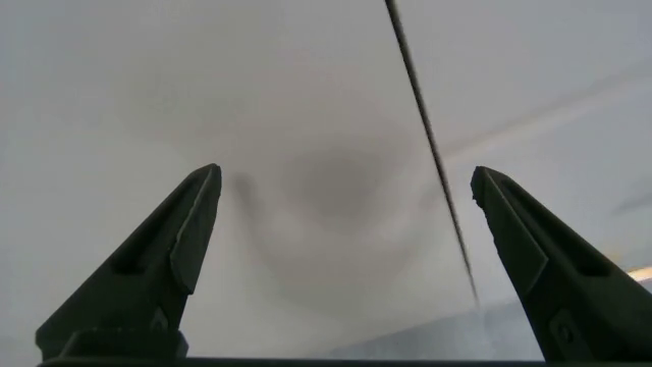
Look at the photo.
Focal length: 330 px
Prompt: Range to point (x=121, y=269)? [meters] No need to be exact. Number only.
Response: 0.08

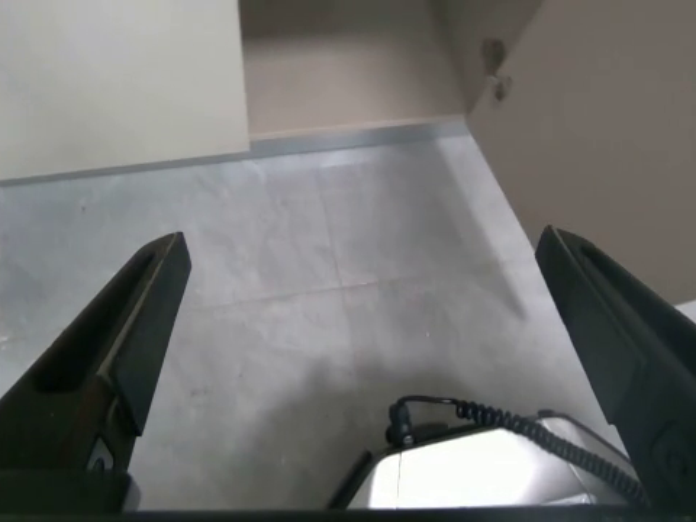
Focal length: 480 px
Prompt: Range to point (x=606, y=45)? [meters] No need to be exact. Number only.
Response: 0.51

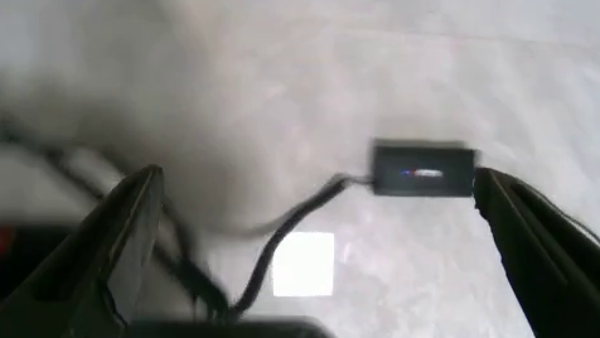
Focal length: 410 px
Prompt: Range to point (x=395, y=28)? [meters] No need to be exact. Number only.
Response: 0.77

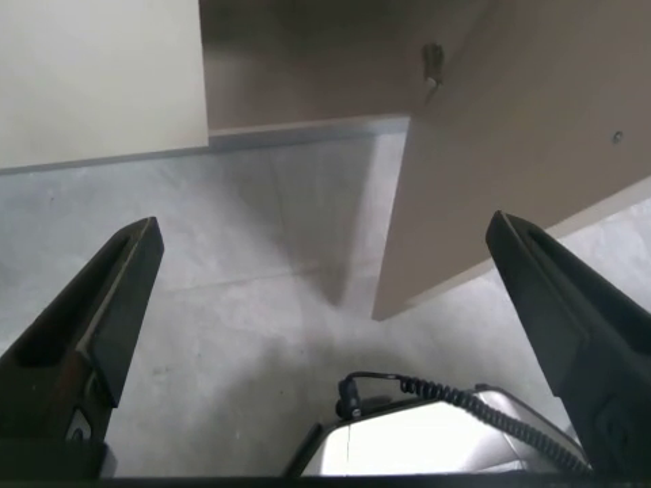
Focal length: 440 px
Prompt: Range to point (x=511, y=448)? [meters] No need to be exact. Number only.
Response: 0.56

